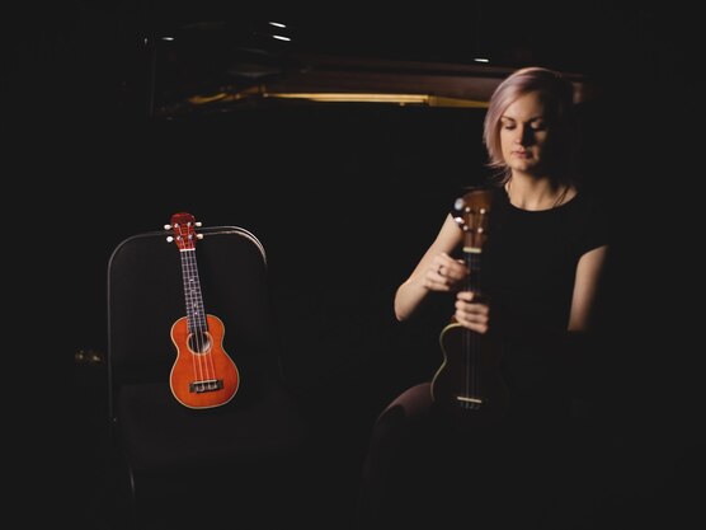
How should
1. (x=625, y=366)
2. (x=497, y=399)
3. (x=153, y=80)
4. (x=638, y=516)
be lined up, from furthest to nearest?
(x=625, y=366), (x=153, y=80), (x=638, y=516), (x=497, y=399)

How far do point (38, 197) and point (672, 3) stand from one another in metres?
2.65

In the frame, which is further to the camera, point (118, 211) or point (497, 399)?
point (118, 211)

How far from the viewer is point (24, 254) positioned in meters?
2.18

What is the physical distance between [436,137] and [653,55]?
103 centimetres

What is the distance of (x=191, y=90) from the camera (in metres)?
2.83

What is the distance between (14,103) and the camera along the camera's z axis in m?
2.03

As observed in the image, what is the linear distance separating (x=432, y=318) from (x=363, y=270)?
287 millimetres

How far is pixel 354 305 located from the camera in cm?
270

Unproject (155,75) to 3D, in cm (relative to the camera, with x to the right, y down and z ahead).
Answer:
(-62, -59, 256)

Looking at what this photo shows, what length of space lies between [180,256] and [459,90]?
1.64 m

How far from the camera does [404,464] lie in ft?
5.89

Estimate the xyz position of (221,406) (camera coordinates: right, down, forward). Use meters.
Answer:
(-0.34, 0.36, 2.09)

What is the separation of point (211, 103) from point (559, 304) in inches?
63.3

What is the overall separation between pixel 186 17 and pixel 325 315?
123 cm

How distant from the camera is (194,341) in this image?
216 cm

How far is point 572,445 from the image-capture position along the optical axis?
5.71 feet

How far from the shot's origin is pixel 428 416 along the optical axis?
1.84 meters

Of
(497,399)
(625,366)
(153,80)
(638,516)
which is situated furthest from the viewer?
(625,366)

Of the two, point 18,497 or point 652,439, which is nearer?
point 18,497

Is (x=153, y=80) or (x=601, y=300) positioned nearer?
(x=601, y=300)

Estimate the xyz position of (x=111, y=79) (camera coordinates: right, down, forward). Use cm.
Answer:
(-67, -51, 226)

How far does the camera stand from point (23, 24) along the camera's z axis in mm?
1987
